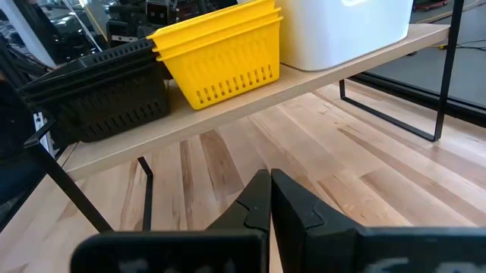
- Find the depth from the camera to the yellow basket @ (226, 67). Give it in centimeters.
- About 22.4cm from the camera.
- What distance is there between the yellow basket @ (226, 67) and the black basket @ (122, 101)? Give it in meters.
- Roughly 0.099m in a straight line.
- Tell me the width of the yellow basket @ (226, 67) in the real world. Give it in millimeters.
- About 56mm.
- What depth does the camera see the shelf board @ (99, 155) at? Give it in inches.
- That's 8.3in.
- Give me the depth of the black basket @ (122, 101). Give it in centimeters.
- About 22.3cm from the camera.
